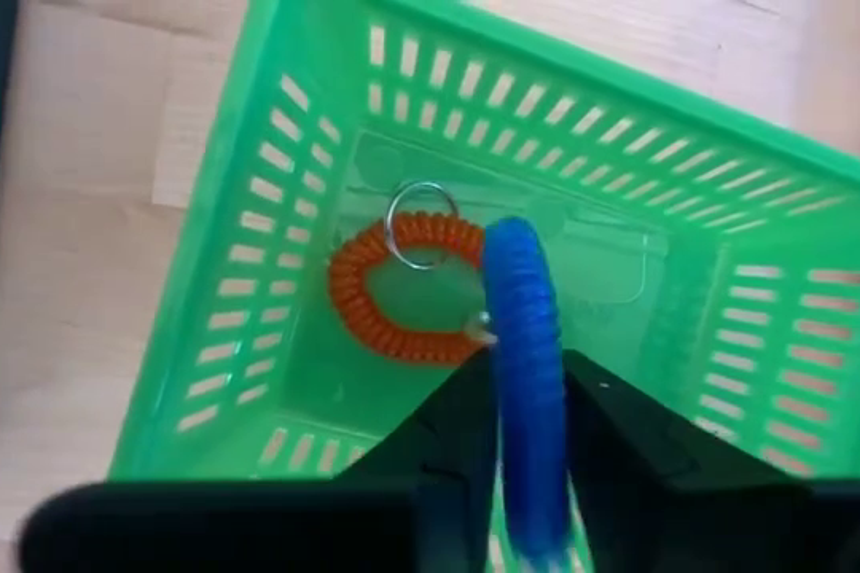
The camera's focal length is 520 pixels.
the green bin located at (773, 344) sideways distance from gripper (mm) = right by 71
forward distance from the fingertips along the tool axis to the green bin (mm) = 35
